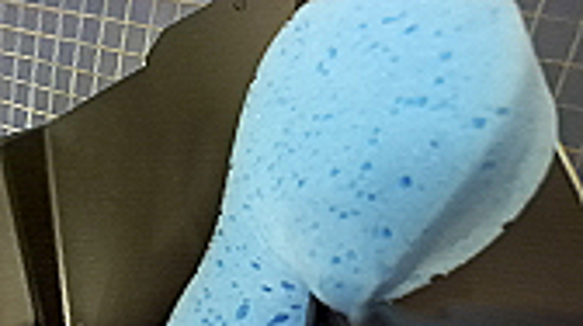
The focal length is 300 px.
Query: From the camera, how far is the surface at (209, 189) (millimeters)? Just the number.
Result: 226
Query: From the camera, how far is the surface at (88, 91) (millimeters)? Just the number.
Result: 598
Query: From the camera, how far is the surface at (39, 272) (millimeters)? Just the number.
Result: 291
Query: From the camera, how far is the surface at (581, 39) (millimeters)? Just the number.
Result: 394
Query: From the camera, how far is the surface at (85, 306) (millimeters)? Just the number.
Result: 291
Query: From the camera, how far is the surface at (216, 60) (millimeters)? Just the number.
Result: 228
